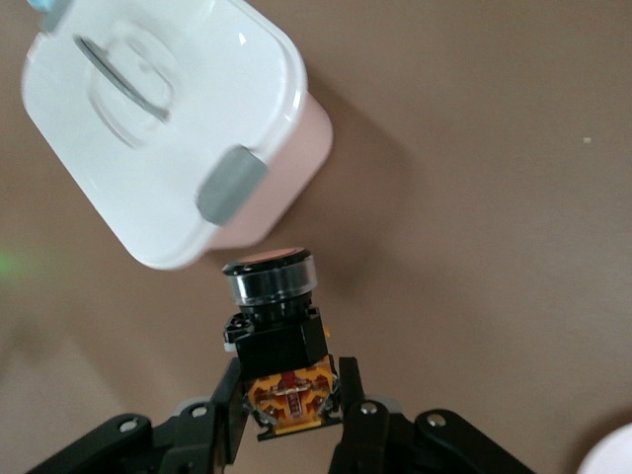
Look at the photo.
- How distant is the switch at (280, 325) from the box at (147, 118)?
- Roughly 29.5 centimetres
- How distant is the spot at pixel (523, 207) from the spot at pixel (62, 213)?
- Roughly 67.2 centimetres
- How distant is the spot at pixel (501, 373) from the spot at pixel (331, 252)?
- Roughly 20.7 centimetres
